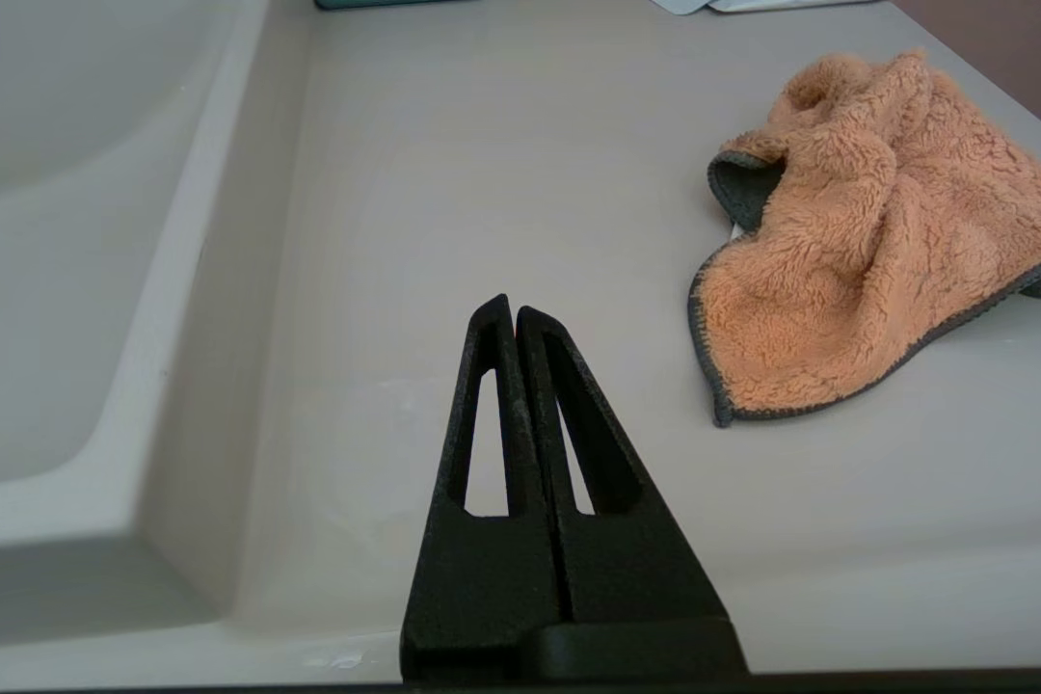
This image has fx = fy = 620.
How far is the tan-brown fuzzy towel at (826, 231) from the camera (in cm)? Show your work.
Actual size ~ 14.1 cm
Edge pixels: (690, 294), (1016, 145)
Apparent size = sqrt((1016 - 690)**2 + (294 - 145)**2) = 358 px
Depth = focal length * actual size / apparent size = 620 * 14.1 / 358 = 24.4 cm
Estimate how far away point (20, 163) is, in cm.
36.5
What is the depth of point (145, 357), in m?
0.171
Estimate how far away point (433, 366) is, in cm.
23.4
